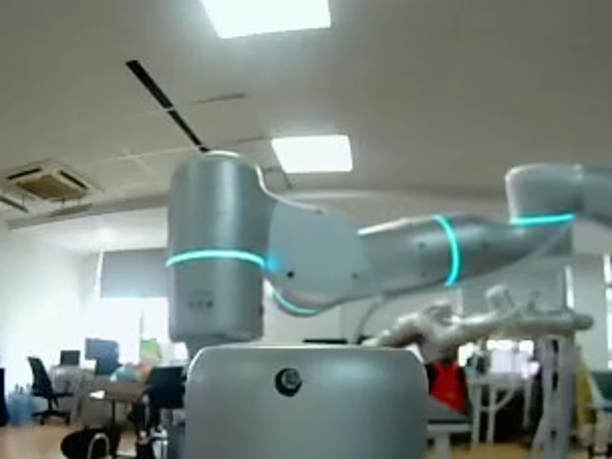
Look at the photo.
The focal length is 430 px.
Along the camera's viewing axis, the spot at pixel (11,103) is 2.39 m out.
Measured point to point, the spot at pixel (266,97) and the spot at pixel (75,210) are 2.89 m apart.
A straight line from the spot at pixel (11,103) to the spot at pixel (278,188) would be 2.58 m long.
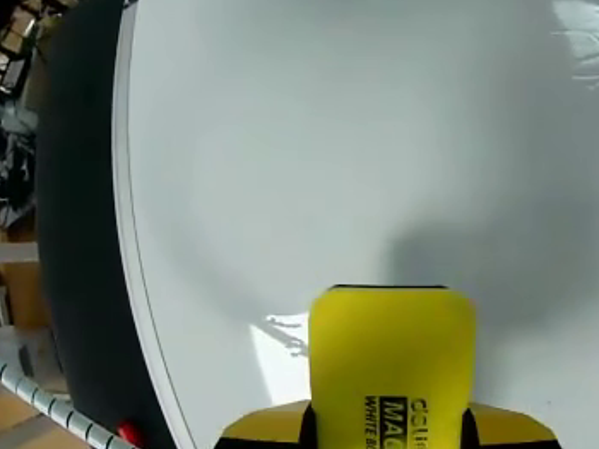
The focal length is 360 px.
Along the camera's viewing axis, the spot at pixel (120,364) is 0.23 m out.
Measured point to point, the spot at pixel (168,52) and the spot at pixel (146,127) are 0.06 m apart.
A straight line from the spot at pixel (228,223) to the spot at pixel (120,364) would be 0.14 m long.
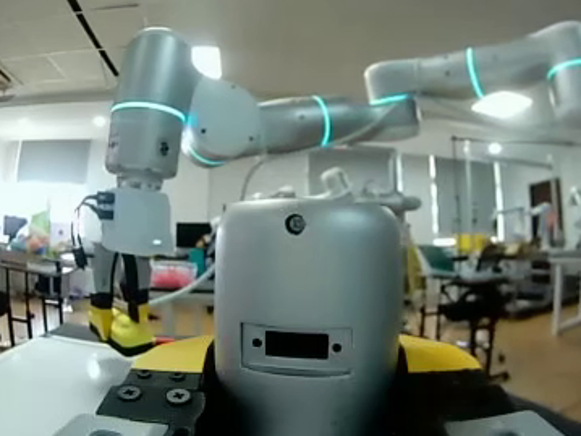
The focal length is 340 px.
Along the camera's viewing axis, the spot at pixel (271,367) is 0.07 m out.
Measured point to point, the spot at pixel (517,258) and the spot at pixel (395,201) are 2.35 m apart.
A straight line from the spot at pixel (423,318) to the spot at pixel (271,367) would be 2.58 m long.
